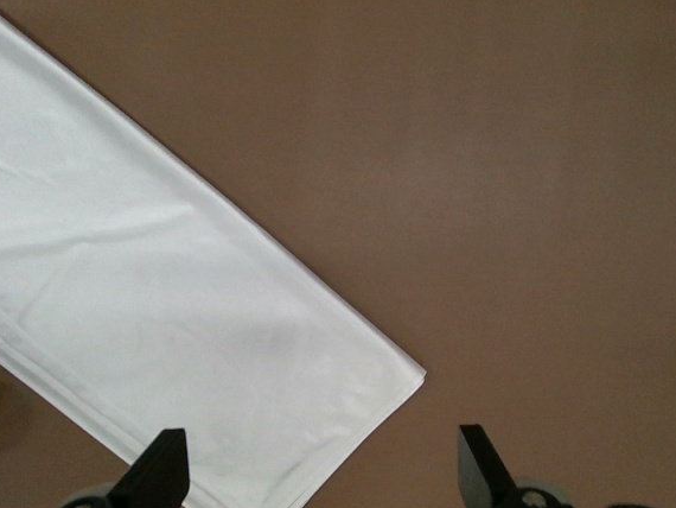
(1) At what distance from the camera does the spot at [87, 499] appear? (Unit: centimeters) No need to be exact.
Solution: Around 11 cm.
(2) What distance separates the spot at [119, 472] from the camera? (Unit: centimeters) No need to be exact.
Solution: The camera is 55 cm from the spot at [119, 472].
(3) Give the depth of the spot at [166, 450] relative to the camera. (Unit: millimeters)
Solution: It's roughly 134 mm from the lens.
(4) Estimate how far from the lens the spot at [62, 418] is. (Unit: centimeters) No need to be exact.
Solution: I'd say 54 cm.
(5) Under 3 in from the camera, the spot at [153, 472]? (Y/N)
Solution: N
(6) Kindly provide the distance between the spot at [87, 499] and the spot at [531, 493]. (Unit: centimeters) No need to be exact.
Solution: approx 10 cm
